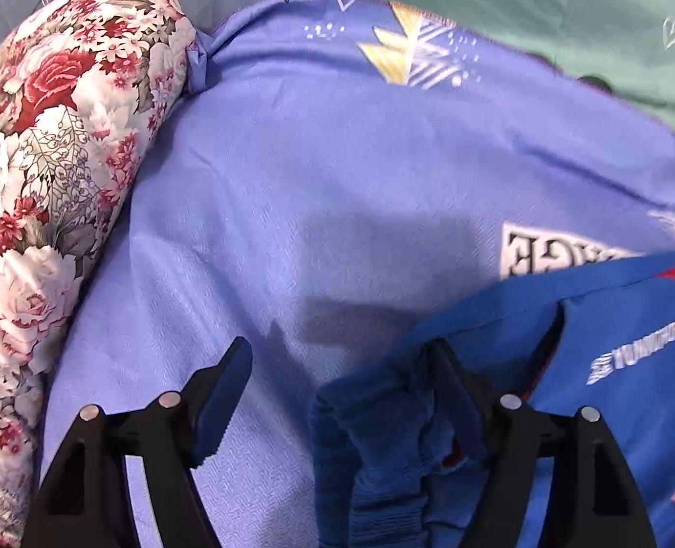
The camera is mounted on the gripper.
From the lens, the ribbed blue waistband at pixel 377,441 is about 4.2in away.
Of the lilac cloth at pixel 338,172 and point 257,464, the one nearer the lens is point 257,464.
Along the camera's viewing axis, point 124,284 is 6.9in out.
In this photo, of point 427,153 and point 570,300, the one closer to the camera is point 570,300.
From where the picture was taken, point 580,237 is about 5.7in away.
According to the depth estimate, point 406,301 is 5.9in from the camera.
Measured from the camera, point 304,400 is 5.3in away.
